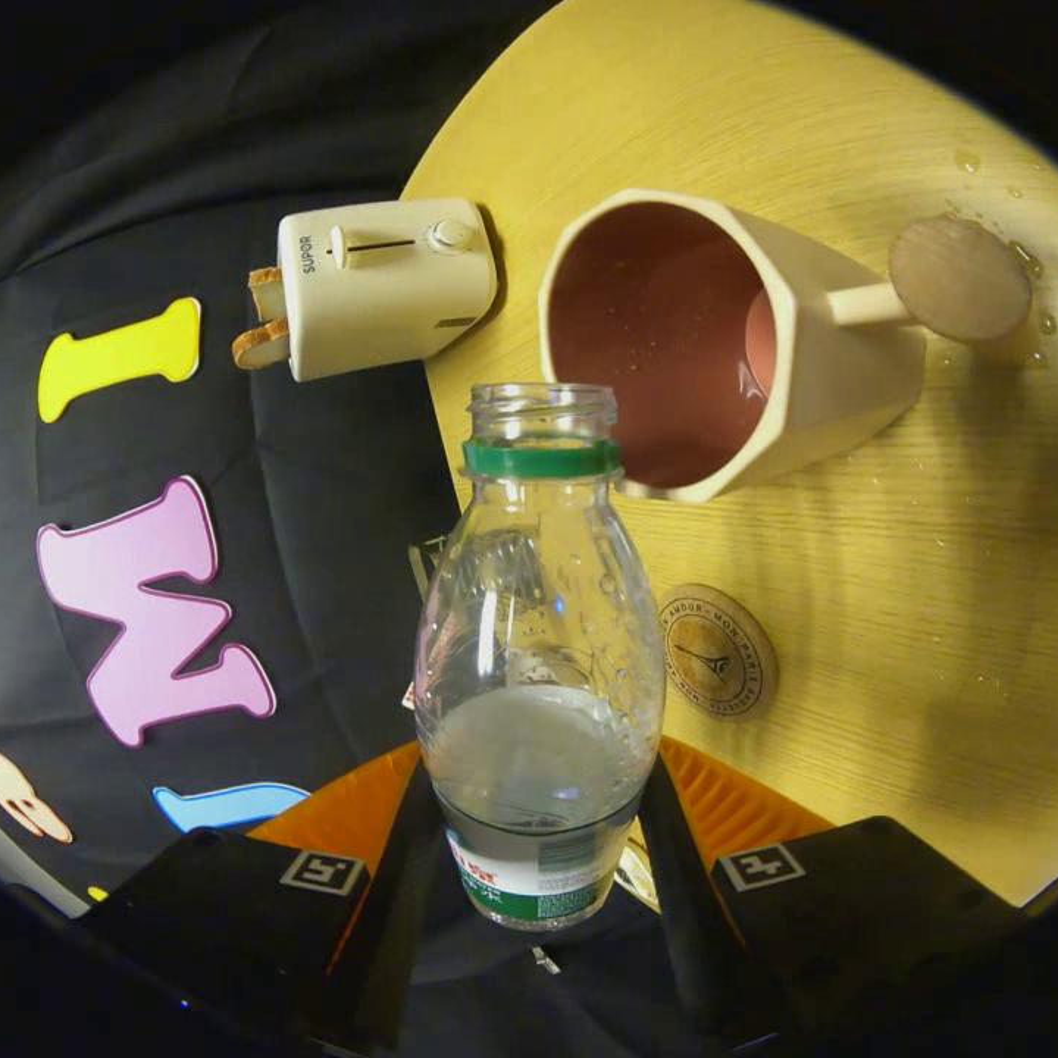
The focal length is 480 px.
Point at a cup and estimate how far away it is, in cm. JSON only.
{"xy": [719, 387], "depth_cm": 13.8}
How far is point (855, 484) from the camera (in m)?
0.149
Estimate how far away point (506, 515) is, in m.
0.087
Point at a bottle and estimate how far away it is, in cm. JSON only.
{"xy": [537, 637], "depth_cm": 8.8}
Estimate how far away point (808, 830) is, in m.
0.076
